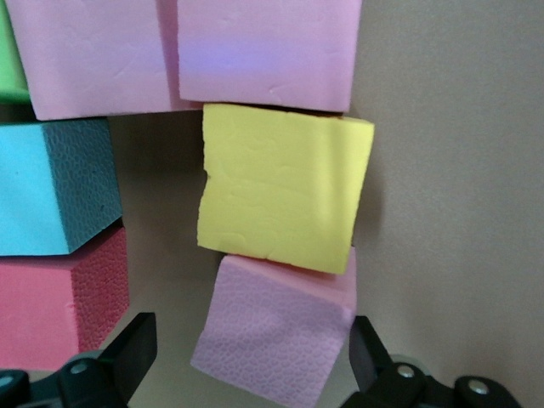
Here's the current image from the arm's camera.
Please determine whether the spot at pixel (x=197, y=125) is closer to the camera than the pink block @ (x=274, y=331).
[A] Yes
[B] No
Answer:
[B]
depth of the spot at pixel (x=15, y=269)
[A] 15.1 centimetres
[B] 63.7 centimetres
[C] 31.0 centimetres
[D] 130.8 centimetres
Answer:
[A]
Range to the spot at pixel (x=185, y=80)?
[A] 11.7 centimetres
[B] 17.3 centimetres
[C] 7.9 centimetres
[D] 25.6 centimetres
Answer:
[A]
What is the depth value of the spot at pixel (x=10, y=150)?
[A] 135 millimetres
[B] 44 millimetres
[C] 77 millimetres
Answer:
[A]
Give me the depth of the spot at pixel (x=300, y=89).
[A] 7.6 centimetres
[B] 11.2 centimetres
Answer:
[B]
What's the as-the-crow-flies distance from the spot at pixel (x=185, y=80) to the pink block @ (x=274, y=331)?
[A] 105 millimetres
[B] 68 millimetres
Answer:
[A]
